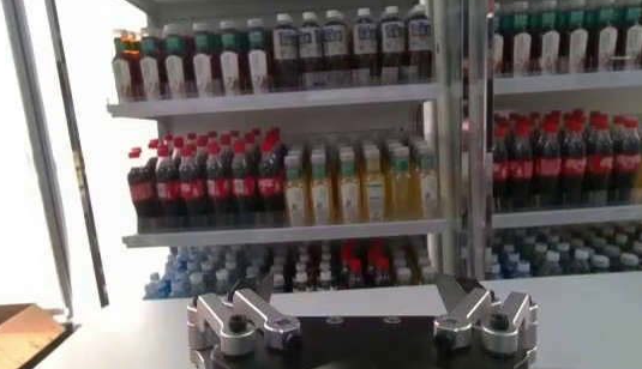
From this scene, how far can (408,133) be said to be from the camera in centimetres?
132.3

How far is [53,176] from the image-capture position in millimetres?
1764

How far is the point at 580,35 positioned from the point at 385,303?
93.7 cm

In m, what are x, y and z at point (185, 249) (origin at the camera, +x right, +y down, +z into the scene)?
(-0.460, 0.222, 1.357)

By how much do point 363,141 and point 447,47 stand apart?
35.4cm

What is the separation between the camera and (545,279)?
537mm

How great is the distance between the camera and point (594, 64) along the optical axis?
1030 millimetres

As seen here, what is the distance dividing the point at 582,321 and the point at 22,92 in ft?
6.757

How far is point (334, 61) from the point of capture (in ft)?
3.422

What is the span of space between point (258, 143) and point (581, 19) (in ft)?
3.065

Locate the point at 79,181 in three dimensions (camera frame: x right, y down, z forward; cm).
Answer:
(-59.2, -0.7, 98.2)

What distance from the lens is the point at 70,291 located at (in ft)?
6.080

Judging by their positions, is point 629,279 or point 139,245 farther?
point 139,245

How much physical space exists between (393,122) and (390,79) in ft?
1.151

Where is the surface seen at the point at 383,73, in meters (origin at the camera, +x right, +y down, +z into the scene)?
(0.165, -0.291, 1.038)

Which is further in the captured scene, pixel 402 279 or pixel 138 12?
pixel 138 12

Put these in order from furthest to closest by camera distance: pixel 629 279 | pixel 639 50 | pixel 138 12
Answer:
pixel 138 12 → pixel 639 50 → pixel 629 279

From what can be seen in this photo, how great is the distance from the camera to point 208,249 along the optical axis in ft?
4.342

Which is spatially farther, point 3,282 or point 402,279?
point 3,282

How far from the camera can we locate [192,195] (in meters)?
1.084

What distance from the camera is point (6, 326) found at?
5.275 feet

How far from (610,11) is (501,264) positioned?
28.91 inches

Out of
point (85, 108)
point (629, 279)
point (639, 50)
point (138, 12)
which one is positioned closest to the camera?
point (629, 279)
